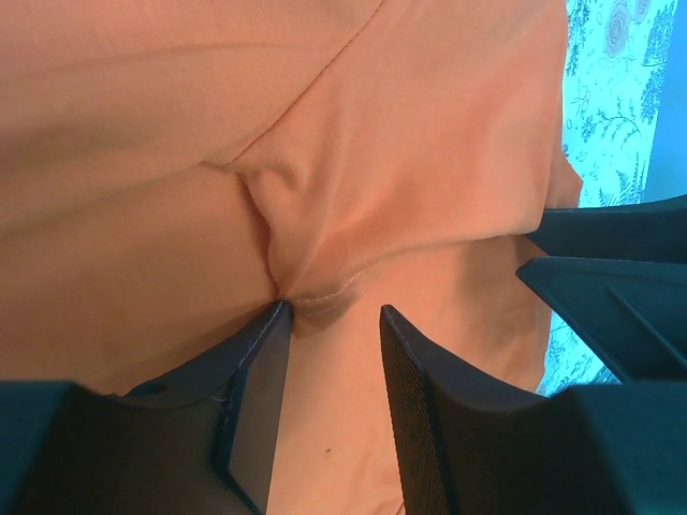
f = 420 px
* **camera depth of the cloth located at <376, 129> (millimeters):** 141
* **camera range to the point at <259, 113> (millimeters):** 110
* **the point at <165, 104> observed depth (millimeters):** 95
